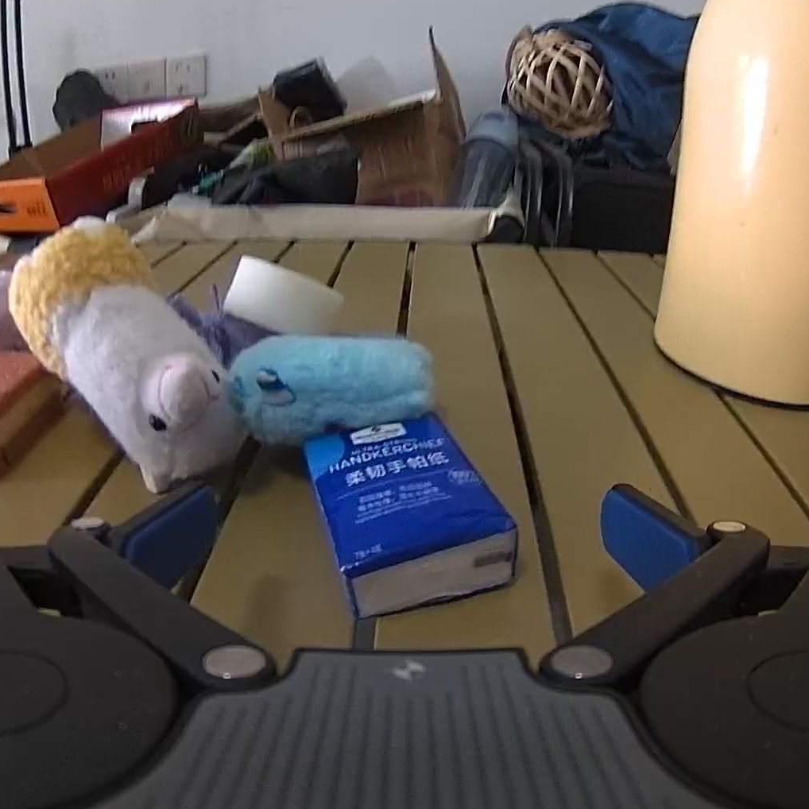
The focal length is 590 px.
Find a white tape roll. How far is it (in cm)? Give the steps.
Position in the image: (274, 297)
Edges: (232, 281), (334, 321)
Size in the image = sqrt((334 - 232)^2 + (321 - 281)^2) = 110 px
Physical size ≈ 5.8 cm
Depth = focal length * physical size / size in the image = 590 * 5.8 / 110 = 31.1 cm
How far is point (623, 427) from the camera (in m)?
0.27
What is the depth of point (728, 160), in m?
0.27
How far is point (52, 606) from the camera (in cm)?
7.6
